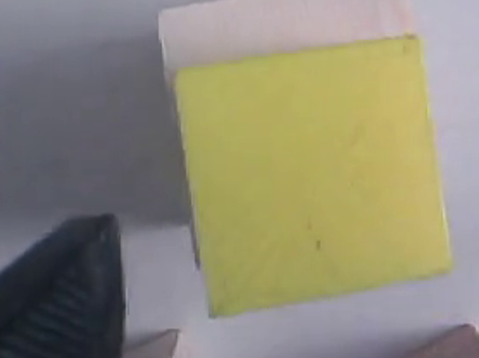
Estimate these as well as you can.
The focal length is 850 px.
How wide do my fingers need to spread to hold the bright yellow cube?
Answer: Approximately 2.3 inches.
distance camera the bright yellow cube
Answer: Looks like 8.0 inches.
